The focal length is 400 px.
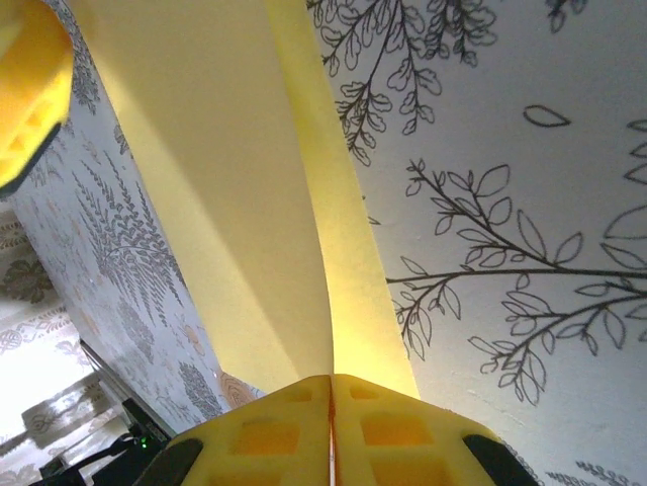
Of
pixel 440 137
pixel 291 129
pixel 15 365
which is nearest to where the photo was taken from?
pixel 440 137

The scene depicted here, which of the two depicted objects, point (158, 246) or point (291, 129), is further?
point (158, 246)

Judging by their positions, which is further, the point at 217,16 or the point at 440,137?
the point at 217,16

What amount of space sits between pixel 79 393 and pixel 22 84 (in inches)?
26.49

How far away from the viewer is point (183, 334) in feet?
0.67

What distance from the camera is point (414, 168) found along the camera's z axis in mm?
68

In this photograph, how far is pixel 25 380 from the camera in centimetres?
58.6

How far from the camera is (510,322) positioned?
0.222 ft

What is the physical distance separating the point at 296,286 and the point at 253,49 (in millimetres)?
58

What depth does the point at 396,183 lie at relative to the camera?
0.07m

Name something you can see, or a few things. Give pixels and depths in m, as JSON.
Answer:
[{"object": "sheet", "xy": [223, 172], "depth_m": 0.110}]

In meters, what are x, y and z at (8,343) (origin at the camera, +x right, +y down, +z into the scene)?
(-0.464, 0.147, 0.569)

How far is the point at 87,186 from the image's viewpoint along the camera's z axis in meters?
0.22

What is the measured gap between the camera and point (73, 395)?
2.065 ft

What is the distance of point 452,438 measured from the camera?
0.06 meters

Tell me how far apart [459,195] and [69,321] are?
71.2 centimetres

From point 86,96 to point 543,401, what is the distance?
189 mm

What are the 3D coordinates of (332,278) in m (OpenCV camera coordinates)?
(0.001, 0.009, 0.095)
